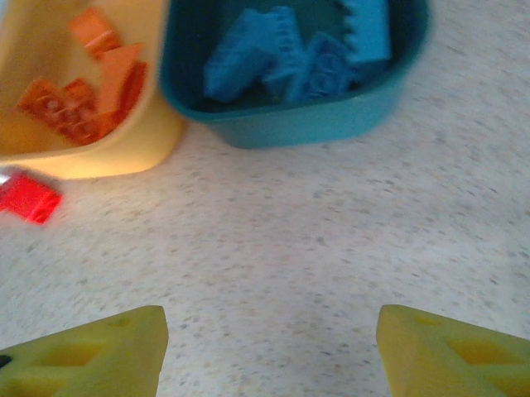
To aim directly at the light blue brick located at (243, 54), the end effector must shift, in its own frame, up.
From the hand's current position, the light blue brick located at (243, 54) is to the left.
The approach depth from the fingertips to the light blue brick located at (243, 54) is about 17.5 centimeters.
